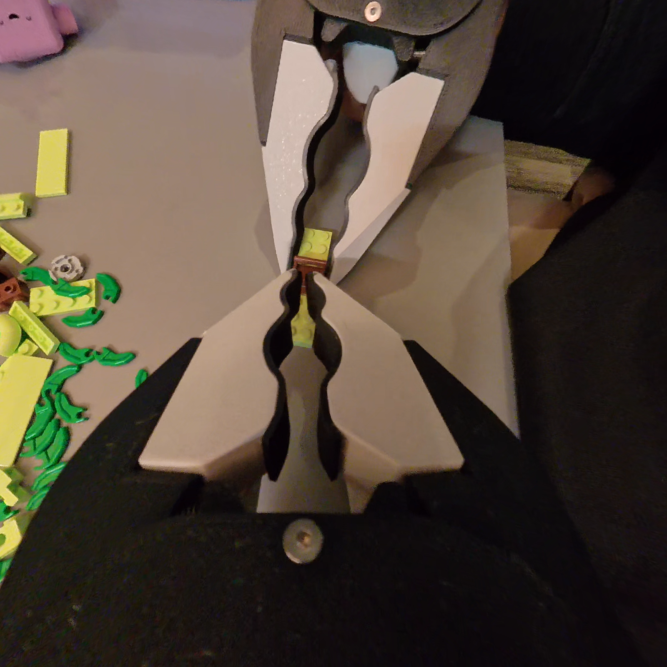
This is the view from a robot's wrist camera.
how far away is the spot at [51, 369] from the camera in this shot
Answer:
15.6 centimetres
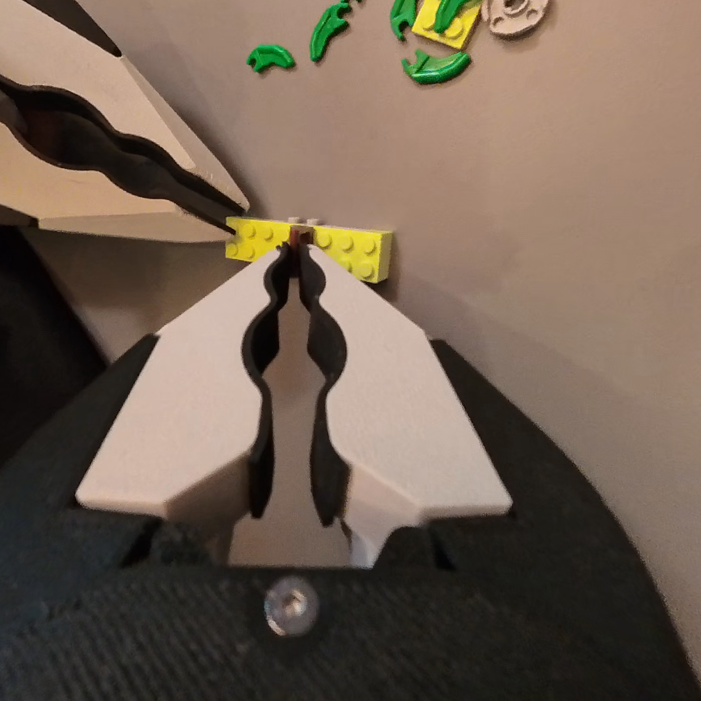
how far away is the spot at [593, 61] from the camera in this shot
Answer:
11.5 centimetres
